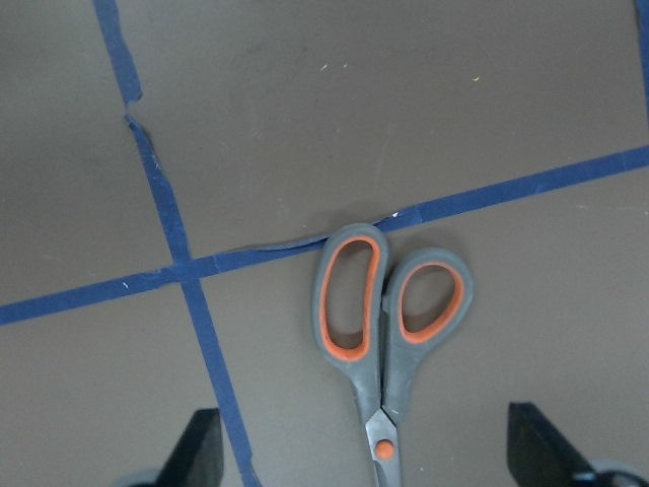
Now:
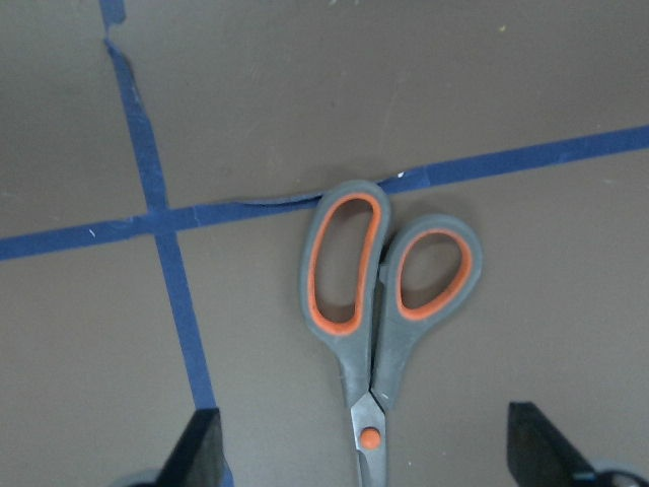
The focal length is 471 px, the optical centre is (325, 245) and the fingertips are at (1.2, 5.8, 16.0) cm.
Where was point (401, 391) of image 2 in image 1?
[409, 406]
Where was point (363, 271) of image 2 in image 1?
[368, 303]
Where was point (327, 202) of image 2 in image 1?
[331, 245]
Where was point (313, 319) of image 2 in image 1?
[327, 348]
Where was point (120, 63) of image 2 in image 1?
[140, 135]
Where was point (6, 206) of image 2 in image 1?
[47, 267]
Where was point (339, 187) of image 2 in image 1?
[341, 231]
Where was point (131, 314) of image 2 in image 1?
[164, 353]
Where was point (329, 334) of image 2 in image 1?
[341, 360]
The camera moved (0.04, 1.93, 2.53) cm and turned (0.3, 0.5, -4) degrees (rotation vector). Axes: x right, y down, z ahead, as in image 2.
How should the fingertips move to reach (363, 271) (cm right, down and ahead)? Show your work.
Same point in image 1: (368, 303)
Lens distortion: small
With the camera's turn undone = (368, 303) rotated by (-0.3, -0.5, 4) degrees = (360, 308)
Shift in y = 308 − 271 = 37 px
Pixels from centre = 308 − 245 = 63 px
Depth = (focal length × move down − pixels from centre × move ahead) ÷ shift = (471 × 1.93 − 63 × 2.53) ÷ 37 = (909.03 − 159.39) ÷ 37 = 749.64 ÷ 37 = 20.3 cm
Right of the camera = (x − centre x) × depth ÷ focal length = (363 − 325) × 20.3 ÷ 471 = 1.6 cm
Down from the camera = (y − centre y) × depth ÷ focal length = (271 − 245) × 20.3 ÷ 471 = 1.1 cm
From the fingertips = (right, down, depth) − fingertips = (1.6, 1.1, 20.3) − (1.2, 5.8, 16.0) = (0.4, -4.7, 4.3) cm
Is that point where the fingertips would close? no
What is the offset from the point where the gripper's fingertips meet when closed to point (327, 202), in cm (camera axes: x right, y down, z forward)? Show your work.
Same point in image 1: (331, 245)
Lens distortion: small
With the camera's turn undone = (331, 245) rotated by (-0.3, -0.5, 4) degrees = (327, 248)
Shift in y = 248 − 202 = 46 px
Pixels from centre = 248 − 245 = 3 px
Depth = (focal length × move down − pixels from centre × move ahead) ÷ shift = (471 × 1.93 − 3 × 2.53) ÷ 46 = (909.03 − 7.59) ÷ 46 = 901.44 ÷ 46 = 19.6 cm
Right of the camera = (x − centre x) × depth ÷ focal length = (327 − 325) × 19.6 ÷ 471 = 0.1 cm
Down from the camera = (y − centre y) × depth ÷ focal length = (202 − 245) × 19.6 ÷ 471 = -1.8 cm
From the fingertips = (right, down, depth) − fingertips = (0.1, -1.8, 19.6) − (1.2, 5.8, 16.0) = (-1.1, -7.6, 3.6) cm
Is that point where the fingertips would close? no
